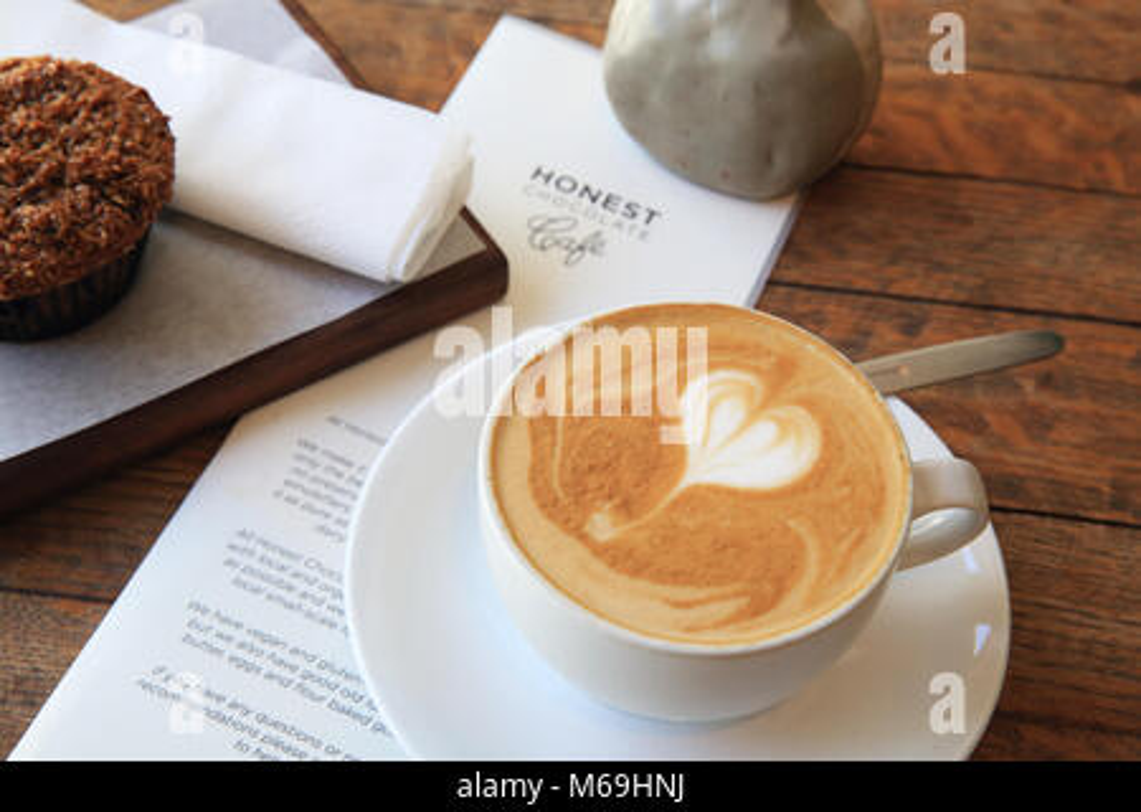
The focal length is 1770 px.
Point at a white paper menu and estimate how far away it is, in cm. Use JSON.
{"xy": [318, 445], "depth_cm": 47.7}
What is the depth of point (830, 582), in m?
0.38
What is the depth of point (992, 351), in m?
0.47
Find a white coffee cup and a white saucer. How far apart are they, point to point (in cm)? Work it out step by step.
White coffee cup: pixel (713, 666), depth ≈ 37.0 cm
White saucer: pixel (543, 714), depth ≈ 40.0 cm
Difference in the image plane ≈ 3.9 cm
Depth difference = 40.0 - 37.0 = 3.0 cm
Straight-line distance = √(difference in the image plane² + depth difference²) = √(3.9² + 3.0²) = 4.9 cm
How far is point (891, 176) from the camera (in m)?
0.54
